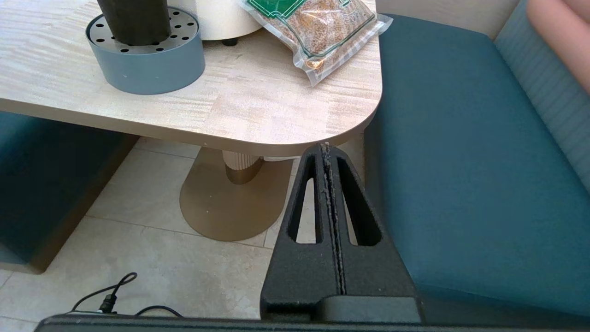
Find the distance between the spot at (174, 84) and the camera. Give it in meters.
about 0.342 m
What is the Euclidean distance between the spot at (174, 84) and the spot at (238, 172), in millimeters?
about 766 mm
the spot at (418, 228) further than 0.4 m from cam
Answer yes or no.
yes
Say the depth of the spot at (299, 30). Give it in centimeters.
about 37.6 cm
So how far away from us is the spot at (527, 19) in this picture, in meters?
about 1.100 m
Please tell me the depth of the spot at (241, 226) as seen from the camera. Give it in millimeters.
about 1028 mm
